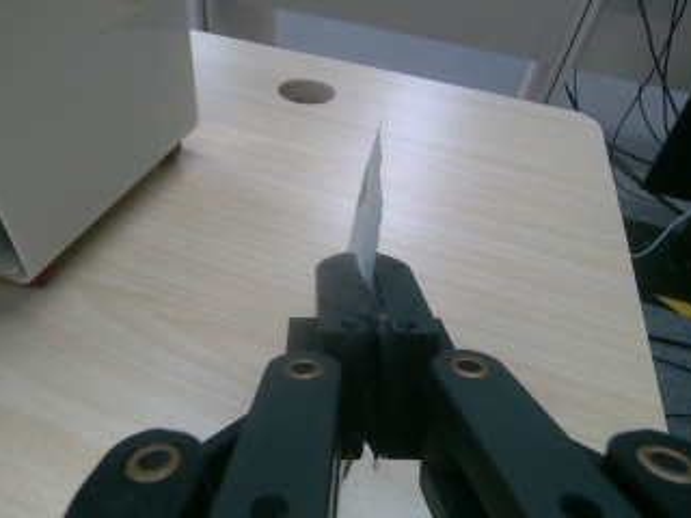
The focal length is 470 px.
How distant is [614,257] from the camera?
0.929 feet

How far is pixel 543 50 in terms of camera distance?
52.19 inches

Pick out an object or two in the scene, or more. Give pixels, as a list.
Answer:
- thin packet (368, 203)

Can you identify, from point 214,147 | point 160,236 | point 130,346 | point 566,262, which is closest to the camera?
point 130,346

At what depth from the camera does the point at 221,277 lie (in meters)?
0.235

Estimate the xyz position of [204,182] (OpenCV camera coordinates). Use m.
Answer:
(-0.089, -0.048, 0.289)

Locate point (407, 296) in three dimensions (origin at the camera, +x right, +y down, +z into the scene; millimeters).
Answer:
(12, 7, 91)

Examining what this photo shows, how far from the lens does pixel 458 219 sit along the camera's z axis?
11.54 inches

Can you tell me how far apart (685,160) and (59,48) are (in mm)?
1365

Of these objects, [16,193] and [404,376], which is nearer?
[404,376]

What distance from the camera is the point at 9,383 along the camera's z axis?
180mm

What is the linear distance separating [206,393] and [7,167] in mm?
115

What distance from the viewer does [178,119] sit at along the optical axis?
0.274 metres

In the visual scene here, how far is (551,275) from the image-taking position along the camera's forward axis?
0.266 meters

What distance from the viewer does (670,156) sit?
1.183 m

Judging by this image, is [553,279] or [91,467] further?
[553,279]

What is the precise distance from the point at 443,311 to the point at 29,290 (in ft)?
0.660

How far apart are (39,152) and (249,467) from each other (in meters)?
0.182
